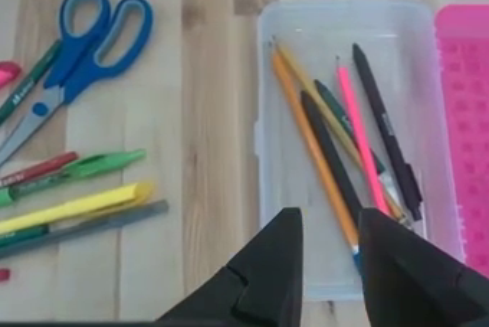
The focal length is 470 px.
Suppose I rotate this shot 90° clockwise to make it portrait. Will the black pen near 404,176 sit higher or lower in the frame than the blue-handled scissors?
lower
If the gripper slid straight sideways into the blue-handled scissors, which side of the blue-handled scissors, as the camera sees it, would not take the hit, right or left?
left
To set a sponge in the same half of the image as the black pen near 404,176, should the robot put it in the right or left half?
right
